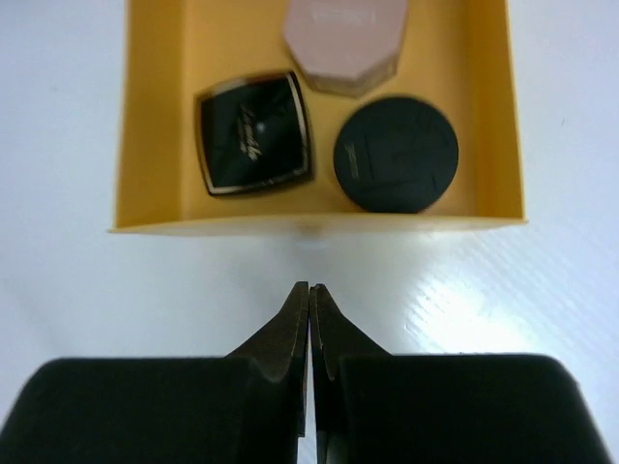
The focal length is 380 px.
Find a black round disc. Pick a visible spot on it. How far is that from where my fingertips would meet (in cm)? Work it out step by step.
Where the fingertips would meet: pixel (309, 292), depth ≈ 14.9 cm
Black round disc: pixel (397, 153), depth ≈ 18.5 cm
Ahead = object depth - fingertip depth = 18.5 - 14.9 = 3.6 cm
Right of the fingertips ≈ 4.2 cm
Down from the fingertips ≈ -6.2 cm
Straight-line distance = sqrt(ahead^2 + right^2 + down^2) = sqrt(3.6^2 + 4.2^2 + (-6.2)^2) = 8.3 cm
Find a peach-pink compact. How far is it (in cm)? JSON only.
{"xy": [347, 43], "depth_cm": 19.8}
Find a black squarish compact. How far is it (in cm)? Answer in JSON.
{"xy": [253, 131], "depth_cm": 21.1}
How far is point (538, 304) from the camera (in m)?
0.196
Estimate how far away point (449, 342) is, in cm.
20.2
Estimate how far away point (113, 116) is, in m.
0.249
